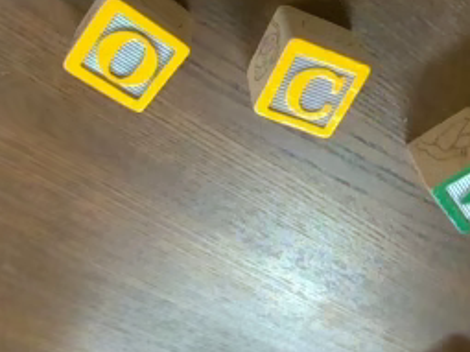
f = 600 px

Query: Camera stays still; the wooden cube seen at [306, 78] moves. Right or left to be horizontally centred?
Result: left
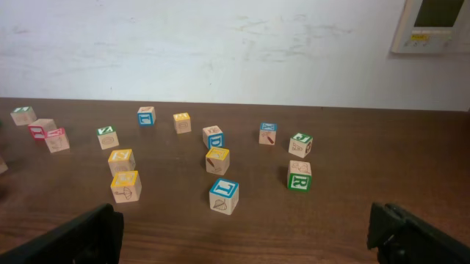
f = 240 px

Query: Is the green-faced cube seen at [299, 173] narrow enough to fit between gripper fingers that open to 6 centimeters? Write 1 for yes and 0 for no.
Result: 1
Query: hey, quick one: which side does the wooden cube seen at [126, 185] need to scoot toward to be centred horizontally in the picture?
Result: right
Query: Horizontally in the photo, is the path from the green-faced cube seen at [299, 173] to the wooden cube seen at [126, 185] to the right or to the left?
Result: left
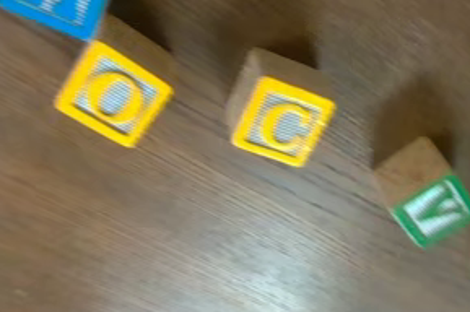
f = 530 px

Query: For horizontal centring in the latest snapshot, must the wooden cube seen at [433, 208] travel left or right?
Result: left
